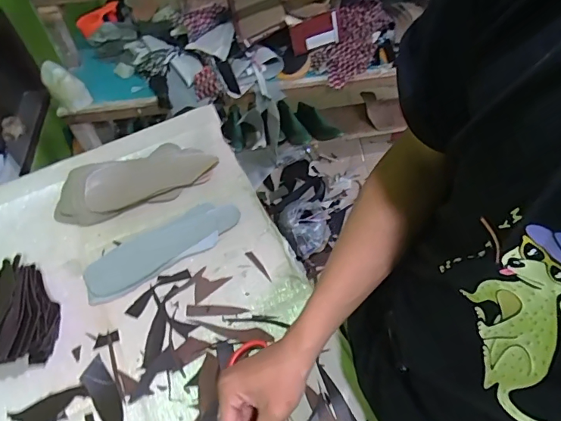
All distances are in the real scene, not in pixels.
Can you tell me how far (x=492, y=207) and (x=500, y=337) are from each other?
100mm

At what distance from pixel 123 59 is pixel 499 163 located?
1212 mm

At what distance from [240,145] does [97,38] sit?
1.783 ft

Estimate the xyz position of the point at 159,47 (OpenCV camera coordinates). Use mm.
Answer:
(-336, -453, 1226)

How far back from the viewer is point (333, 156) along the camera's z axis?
1809 millimetres

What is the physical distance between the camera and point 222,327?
28.68 inches

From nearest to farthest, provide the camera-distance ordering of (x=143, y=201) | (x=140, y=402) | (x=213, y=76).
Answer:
(x=140, y=402) → (x=143, y=201) → (x=213, y=76)

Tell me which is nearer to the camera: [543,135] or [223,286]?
[543,135]

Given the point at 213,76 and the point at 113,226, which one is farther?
the point at 213,76

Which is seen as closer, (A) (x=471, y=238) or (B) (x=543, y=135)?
(B) (x=543, y=135)

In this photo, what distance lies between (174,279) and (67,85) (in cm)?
67.4

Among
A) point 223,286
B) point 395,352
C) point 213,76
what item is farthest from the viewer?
point 213,76

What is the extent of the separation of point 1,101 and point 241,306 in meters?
1.51

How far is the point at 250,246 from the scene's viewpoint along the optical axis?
81.7 centimetres

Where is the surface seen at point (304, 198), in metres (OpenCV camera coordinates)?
(0.092, -0.044, 1.672)

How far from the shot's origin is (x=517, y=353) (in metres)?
0.29

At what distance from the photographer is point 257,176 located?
1.77 meters

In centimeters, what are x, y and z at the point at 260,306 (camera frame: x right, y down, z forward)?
(-3.3, 16.2, 74.7)

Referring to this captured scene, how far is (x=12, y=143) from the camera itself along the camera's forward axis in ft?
5.11

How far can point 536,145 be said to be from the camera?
0.23 m

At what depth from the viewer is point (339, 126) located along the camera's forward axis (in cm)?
159.0

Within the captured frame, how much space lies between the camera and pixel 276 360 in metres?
0.46

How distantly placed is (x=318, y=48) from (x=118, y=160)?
2.104 feet
